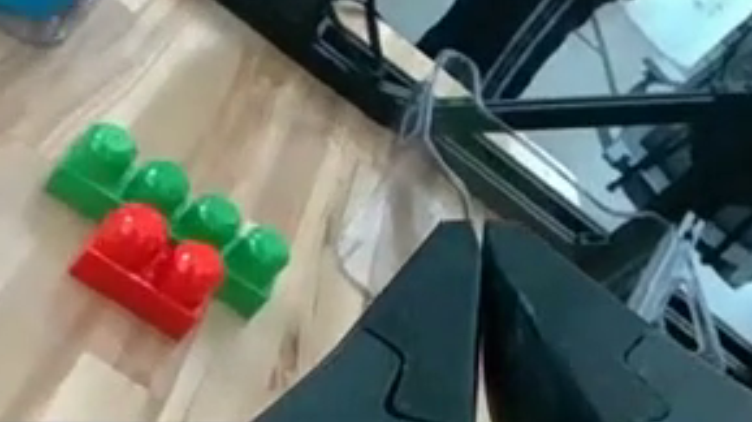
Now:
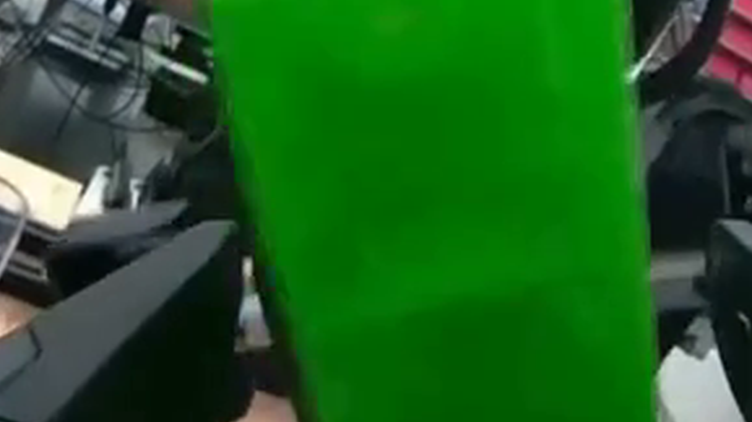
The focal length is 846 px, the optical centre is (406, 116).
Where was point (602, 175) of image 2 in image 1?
moved
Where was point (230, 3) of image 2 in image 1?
moved
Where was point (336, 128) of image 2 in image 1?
moved
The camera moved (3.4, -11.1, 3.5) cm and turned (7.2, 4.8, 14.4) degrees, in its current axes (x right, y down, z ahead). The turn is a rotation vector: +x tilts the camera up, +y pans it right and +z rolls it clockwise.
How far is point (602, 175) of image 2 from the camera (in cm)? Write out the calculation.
In image 1: it moved, so can't triangulate
Estimated depth ≈ 7.7 cm
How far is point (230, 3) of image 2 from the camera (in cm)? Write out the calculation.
In image 1: it moved, so can't triangulate
Estimated depth ≈ 6.8 cm
